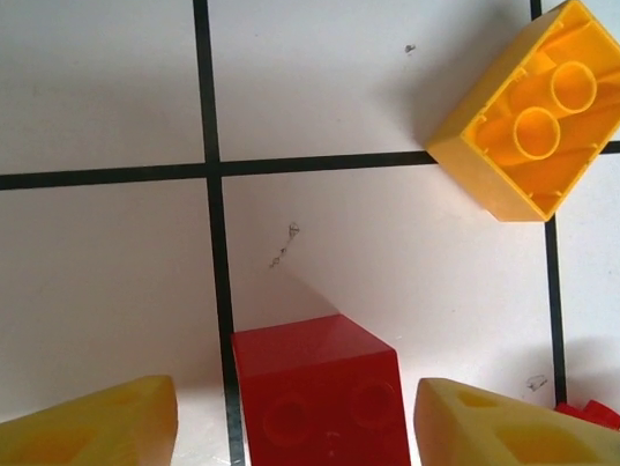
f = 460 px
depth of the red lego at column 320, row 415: 3 inches
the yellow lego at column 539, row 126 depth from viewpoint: 5 inches
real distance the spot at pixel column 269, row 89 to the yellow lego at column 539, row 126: 3 inches
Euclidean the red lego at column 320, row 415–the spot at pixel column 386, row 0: 4 inches
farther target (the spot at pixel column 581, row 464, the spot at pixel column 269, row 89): the spot at pixel column 269, row 89
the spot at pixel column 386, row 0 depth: 5 inches
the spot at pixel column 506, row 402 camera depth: 3 inches
